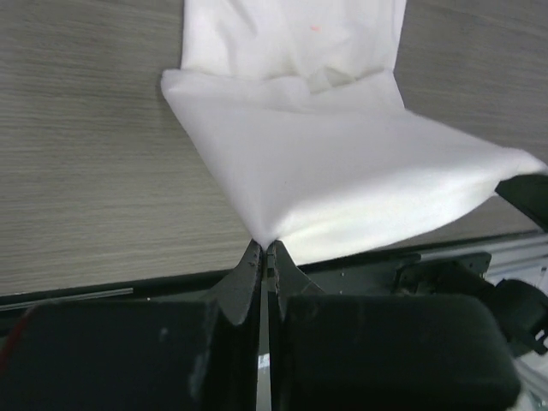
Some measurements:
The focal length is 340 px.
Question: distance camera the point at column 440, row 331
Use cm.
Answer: The point at column 440, row 331 sits about 3.3 centimeters away.

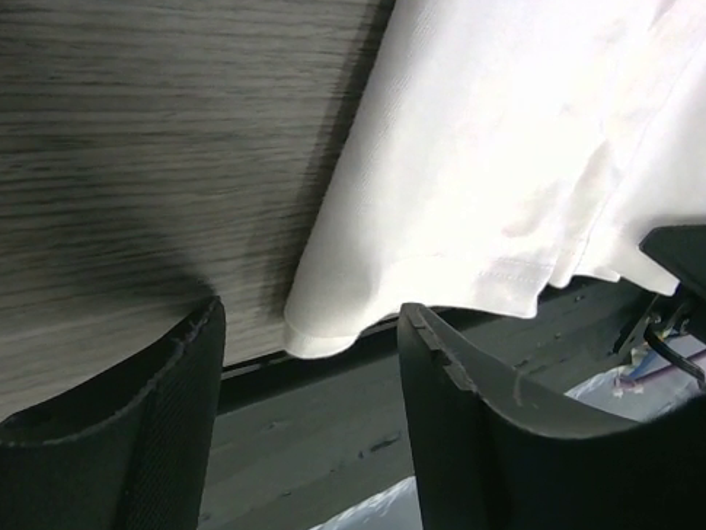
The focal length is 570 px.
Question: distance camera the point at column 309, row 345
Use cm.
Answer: The point at column 309, row 345 sits about 15.7 centimeters away.

